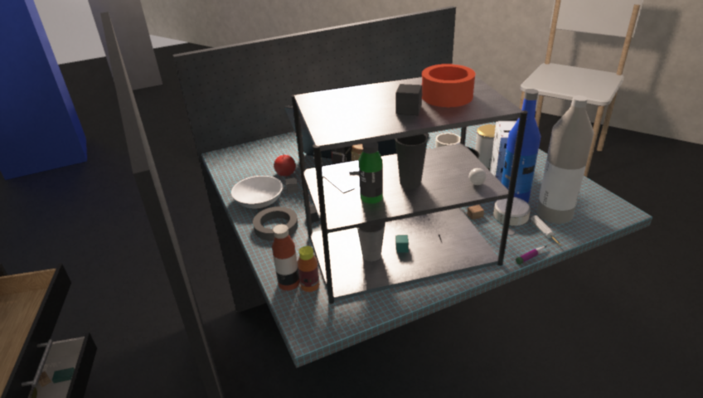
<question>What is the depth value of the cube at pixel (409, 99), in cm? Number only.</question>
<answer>92.3</answer>
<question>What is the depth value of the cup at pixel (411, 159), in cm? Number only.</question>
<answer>101.4</answer>
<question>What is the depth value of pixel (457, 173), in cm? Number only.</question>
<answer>110.3</answer>
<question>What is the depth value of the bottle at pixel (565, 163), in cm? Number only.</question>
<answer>115.8</answer>
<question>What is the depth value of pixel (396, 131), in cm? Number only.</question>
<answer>88.9</answer>
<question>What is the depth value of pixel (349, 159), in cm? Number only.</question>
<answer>137.4</answer>
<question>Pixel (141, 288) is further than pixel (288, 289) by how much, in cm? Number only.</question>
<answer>108.5</answer>
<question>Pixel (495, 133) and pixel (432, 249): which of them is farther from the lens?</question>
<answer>pixel (495, 133)</answer>
